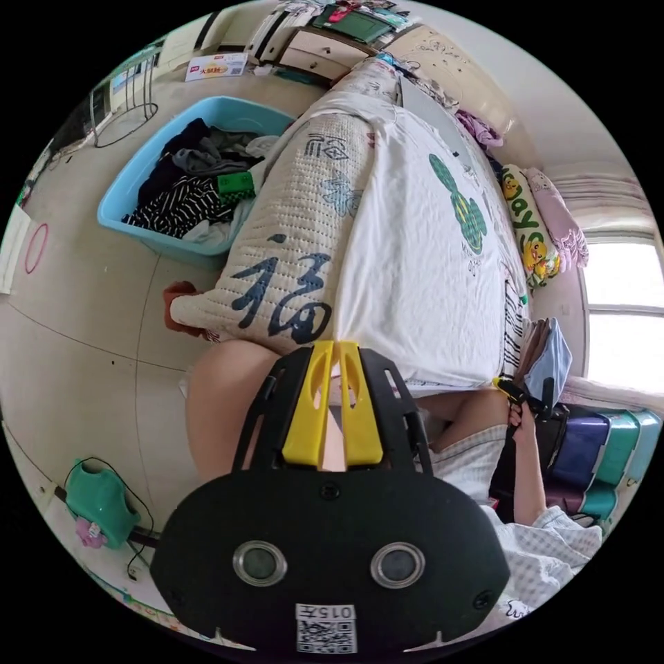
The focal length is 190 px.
Input: Give the range difference of the surface at column 468, row 344 relative to the surface at column 282, row 284. [inches] No need to be exact.
Output: 6
Input: Find which of the surface at column 436, row 320 and the surface at column 371, row 326 lies farther from the camera.
Output: surface at column 436, row 320
Input: Say which is more distant from the camera: the surface at column 443, row 370 or the surface at column 182, row 346.
Output: surface at column 182, row 346
Input: How far away does the surface at column 467, row 450 sit from the point where this was shot, in inches? No need to be exact.
Output: 14
Input: Tell me how far it is between the surface at column 282, row 284 and the surface at column 468, row 344. [inches] No need to be exact.
Output: 13
Input: Please compute the straight-line distance between the surface at column 371, row 326 and the surface at column 436, row 320. [inches] No need to be exact.
Output: 5
